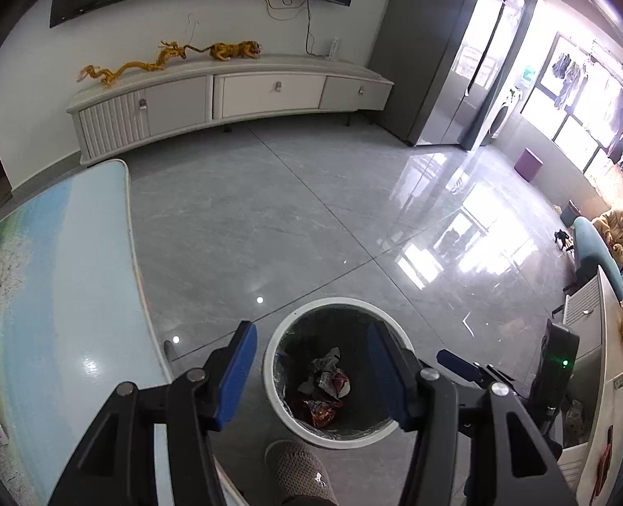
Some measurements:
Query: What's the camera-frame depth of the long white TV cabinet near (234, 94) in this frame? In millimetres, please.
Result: Approx. 949 mm
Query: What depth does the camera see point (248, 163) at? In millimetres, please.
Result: Approx. 1048 mm
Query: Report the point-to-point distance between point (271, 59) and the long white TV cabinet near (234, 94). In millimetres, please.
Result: Approx. 295 mm
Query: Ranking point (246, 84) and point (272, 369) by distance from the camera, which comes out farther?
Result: Point (246, 84)
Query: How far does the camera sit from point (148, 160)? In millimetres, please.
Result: Approx. 944 mm
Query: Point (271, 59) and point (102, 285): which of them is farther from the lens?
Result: Point (271, 59)
